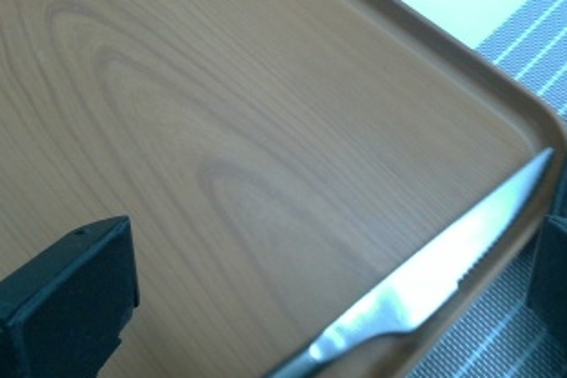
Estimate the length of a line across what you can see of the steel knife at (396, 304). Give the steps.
Actual size ≈ 2.1 cm
Edges: (380, 284), (415, 327)
Size in the image = √((415 - 380)² + (327 - 284)²) = 55 px
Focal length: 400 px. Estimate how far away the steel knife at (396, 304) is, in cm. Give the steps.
Depth = focal length × actual size / size in the image = 400 × 2.1 / 55 = 15.3 cm
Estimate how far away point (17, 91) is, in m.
0.197
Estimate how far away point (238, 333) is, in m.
0.154
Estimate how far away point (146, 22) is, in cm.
20.9
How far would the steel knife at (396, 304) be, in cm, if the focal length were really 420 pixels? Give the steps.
Depth = focal length × actual size / size in the image = 420 × 2.1 / 55 = 16.0 cm
